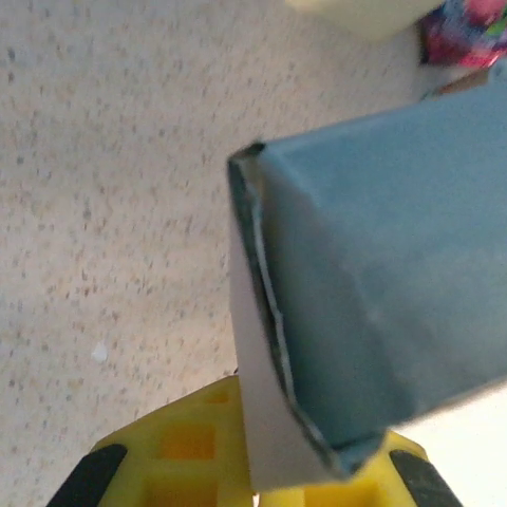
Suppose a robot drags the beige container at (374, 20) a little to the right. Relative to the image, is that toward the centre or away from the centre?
away from the centre
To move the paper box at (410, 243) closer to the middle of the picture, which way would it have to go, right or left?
left
